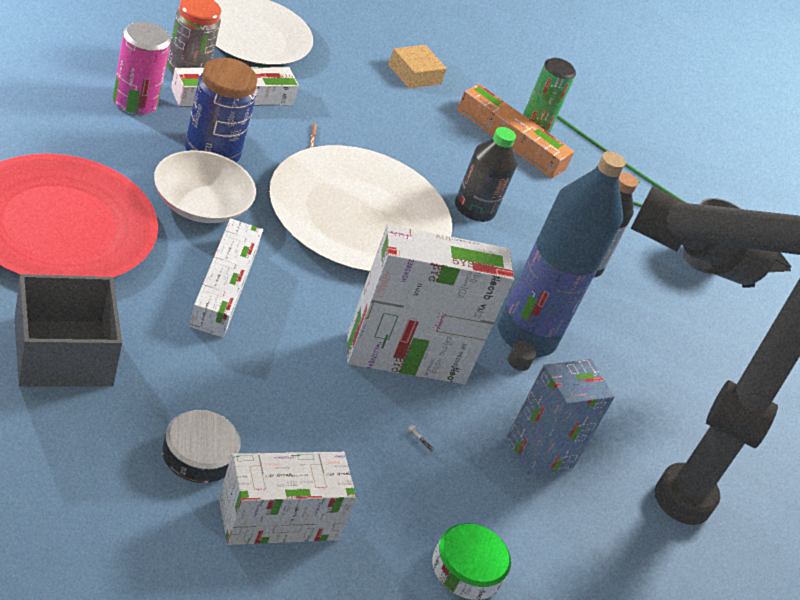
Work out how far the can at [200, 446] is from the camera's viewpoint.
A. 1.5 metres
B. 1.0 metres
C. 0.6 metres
A. 1.5 metres
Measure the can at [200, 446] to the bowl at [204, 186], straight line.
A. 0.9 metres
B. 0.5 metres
B. 0.5 metres
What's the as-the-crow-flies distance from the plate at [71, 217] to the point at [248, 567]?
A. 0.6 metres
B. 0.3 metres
A. 0.6 metres
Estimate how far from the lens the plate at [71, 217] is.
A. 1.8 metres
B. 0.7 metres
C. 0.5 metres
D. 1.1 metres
A. 1.8 metres
